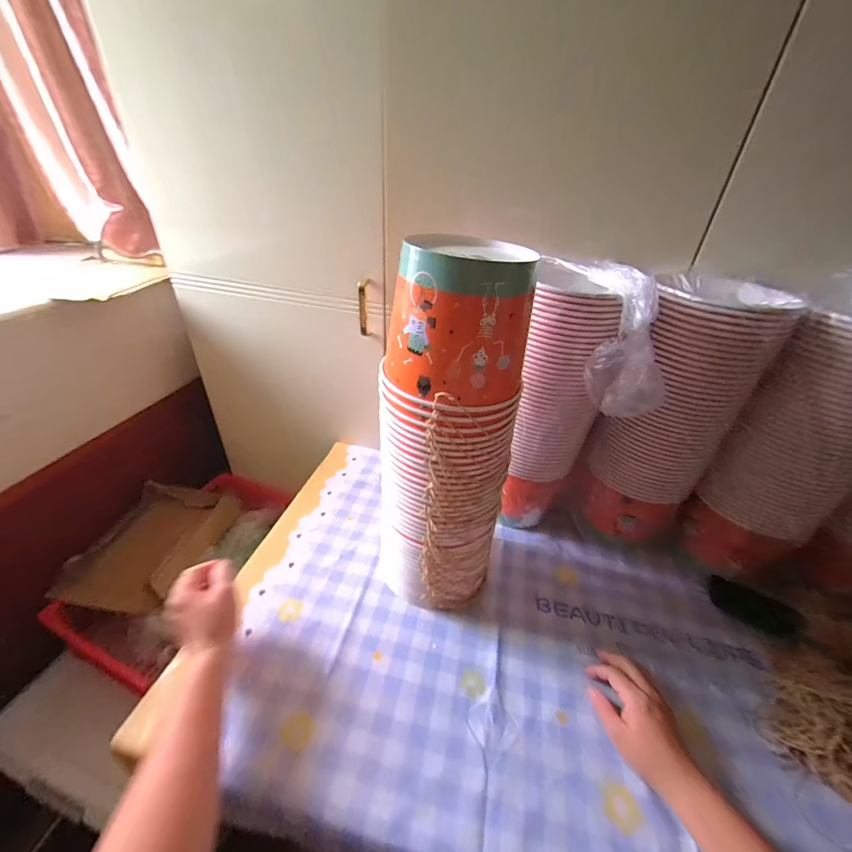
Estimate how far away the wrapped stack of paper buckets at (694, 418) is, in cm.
55.9
